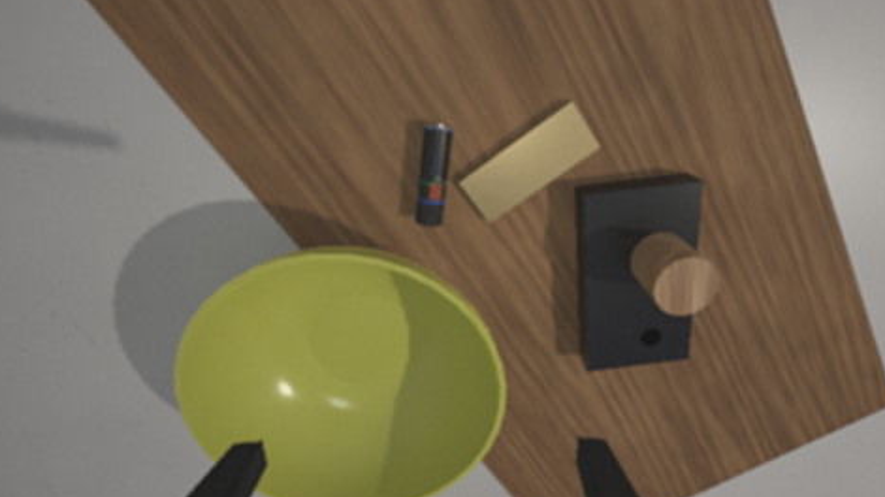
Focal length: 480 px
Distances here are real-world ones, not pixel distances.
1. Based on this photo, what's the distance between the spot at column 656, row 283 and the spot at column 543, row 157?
3 inches
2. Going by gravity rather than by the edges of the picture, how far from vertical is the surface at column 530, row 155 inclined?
90°
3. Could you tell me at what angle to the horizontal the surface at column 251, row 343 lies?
46°
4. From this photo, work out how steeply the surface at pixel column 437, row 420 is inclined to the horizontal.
51°
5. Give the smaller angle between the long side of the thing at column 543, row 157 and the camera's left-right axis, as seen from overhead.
37°
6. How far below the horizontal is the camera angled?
68°
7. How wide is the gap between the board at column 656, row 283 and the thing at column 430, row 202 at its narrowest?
3 inches
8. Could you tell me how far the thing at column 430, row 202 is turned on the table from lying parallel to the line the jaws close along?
82°
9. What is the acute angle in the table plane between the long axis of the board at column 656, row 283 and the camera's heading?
10°
